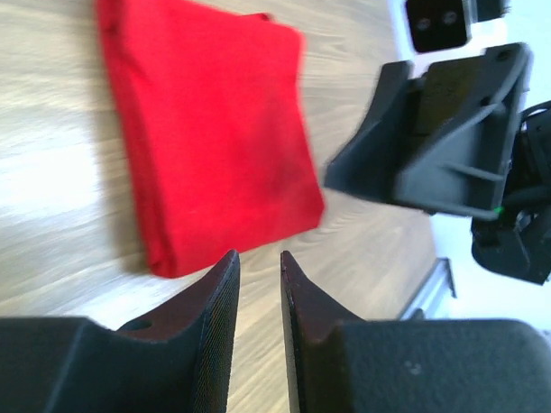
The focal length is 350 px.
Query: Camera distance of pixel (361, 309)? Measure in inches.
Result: 17.7
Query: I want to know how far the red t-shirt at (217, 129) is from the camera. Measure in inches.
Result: 11.0
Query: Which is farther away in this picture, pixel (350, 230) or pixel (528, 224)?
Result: pixel (350, 230)
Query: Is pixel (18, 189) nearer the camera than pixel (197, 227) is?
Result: Yes.
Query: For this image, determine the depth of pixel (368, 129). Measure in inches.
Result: 8.8
